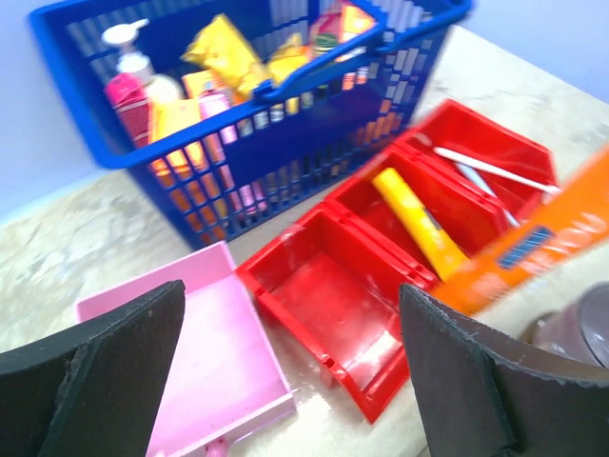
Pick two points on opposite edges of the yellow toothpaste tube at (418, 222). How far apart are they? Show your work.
True size ≈ 3.0 cm
Opposite edges: (408, 230), (429, 214)
Size in pixels = √((429 - 408)² + (230 - 214)²) = 26 px
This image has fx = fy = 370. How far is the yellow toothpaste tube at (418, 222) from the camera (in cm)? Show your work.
Depth = focal length · true size / size in pixels = 370 · 3.0 / 26 = 42.7 cm
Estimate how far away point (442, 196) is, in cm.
41.9
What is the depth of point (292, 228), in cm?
37.6
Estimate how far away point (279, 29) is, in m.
0.559
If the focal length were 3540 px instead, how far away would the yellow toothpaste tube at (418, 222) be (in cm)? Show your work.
Depth = focal length · true size / size in pixels = 3540 · 3.0 / 26 = 408.5 cm
